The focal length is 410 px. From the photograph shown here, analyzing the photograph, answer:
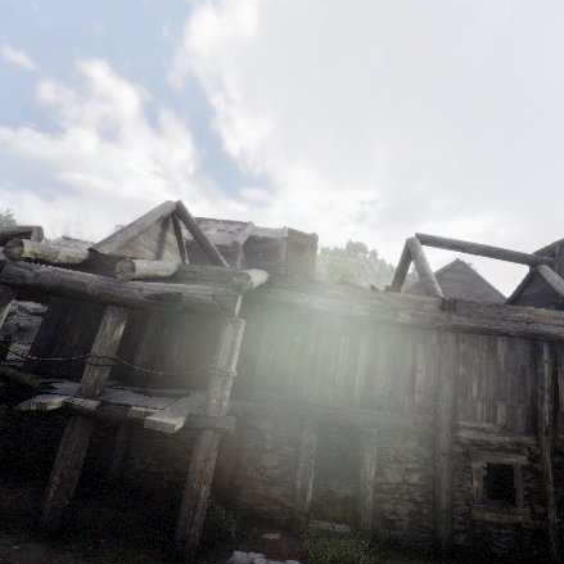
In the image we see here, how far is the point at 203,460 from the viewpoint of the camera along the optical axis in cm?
744

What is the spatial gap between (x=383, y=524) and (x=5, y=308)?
29.4 ft

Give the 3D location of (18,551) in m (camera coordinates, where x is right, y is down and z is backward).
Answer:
(-4.00, 4.15, -6.82)

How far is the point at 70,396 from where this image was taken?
776 cm

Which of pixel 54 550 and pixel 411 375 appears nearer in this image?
pixel 54 550

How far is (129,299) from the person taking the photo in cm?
815

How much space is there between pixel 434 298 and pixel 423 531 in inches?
209

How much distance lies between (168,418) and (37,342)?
5.09 metres

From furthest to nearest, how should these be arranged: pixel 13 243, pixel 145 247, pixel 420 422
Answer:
pixel 145 247, pixel 420 422, pixel 13 243

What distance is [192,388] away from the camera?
971cm

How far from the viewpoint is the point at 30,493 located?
8800mm

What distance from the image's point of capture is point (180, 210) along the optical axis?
52.8 feet

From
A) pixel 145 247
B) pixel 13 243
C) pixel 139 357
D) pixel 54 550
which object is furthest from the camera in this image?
pixel 145 247

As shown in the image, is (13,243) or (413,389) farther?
(413,389)

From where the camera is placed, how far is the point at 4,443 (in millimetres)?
9853

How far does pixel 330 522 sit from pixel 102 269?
8.19 m

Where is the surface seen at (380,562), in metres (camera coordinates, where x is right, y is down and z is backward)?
(1.84, 5.19, -7.44)

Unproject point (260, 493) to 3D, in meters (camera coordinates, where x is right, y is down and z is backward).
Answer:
(-0.46, 4.75, -9.31)

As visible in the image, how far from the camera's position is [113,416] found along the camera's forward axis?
25.4ft

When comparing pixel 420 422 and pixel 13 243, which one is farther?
pixel 420 422

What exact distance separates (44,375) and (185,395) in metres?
3.43

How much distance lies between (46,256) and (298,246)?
24.1 meters

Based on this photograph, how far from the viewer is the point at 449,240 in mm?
14847
